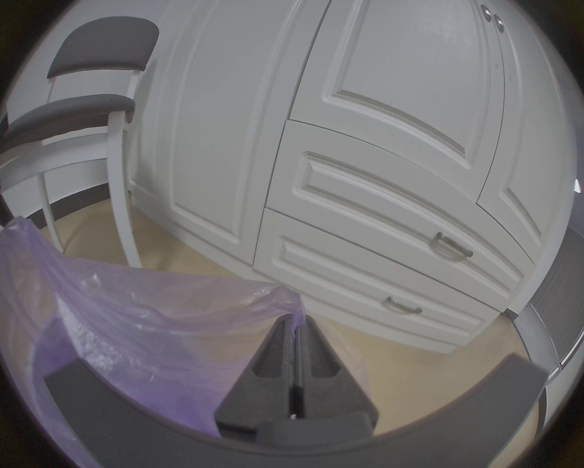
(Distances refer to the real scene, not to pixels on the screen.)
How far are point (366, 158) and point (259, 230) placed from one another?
27.4 cm

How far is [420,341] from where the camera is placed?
35.7 centimetres

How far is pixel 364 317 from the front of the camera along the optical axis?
1.254 feet

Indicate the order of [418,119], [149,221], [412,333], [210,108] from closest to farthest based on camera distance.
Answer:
[418,119]
[210,108]
[412,333]
[149,221]

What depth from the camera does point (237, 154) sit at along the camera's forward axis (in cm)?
31.0

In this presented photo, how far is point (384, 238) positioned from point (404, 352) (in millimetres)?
419

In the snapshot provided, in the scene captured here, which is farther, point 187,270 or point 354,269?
point 187,270

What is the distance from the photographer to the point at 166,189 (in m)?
0.434

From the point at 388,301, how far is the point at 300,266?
9.17 inches

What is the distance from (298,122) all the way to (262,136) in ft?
0.255

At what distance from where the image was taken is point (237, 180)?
33.6 cm

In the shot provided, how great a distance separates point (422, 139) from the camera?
0.193 meters

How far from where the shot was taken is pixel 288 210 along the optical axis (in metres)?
0.326

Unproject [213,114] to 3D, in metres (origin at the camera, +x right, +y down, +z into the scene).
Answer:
(-0.183, -0.276, 0.287)

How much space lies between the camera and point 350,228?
297 millimetres

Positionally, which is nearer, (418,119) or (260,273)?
(418,119)

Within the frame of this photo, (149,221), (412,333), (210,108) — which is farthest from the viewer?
(149,221)

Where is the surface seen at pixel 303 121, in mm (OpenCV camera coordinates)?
(21, -202, 247)

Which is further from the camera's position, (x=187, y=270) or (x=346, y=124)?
(x=187, y=270)

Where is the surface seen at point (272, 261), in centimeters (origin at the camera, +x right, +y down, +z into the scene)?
(-4.9, 6.9, 39.6)

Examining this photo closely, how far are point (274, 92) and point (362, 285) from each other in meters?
0.445

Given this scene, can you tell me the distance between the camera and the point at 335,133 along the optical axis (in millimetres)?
237

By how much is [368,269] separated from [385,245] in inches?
2.57
